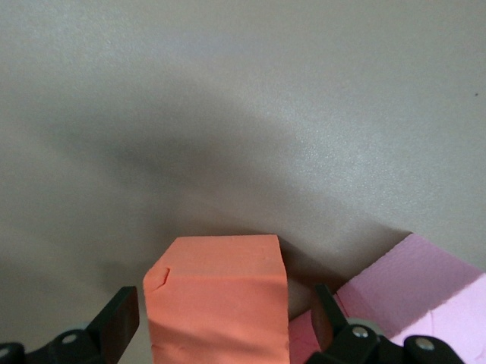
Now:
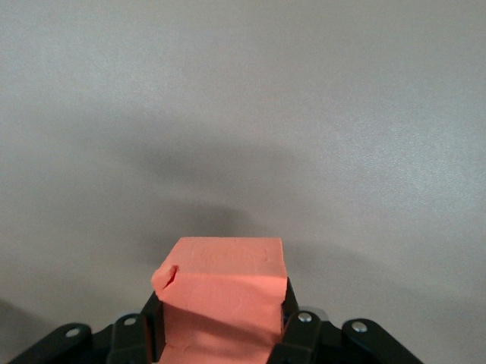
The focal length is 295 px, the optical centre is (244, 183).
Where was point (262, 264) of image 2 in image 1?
moved
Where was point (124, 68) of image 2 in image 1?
out of view
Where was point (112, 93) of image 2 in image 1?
out of view
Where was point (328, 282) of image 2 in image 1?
[12, 237]
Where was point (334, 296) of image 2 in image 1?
[20, 258]
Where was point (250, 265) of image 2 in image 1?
moved
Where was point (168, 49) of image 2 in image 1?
out of view
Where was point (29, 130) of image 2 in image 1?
out of view
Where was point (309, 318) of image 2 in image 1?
on the gripper
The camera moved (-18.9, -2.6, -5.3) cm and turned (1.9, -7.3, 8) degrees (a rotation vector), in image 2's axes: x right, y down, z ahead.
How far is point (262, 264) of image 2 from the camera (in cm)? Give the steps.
Match in image 1: it moved, so can't triangulate
Depth by eye ≈ 13.2 cm
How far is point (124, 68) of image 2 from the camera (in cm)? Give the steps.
Match in image 1: out of view, so can't triangulate
Depth by eye ≈ 26.4 cm
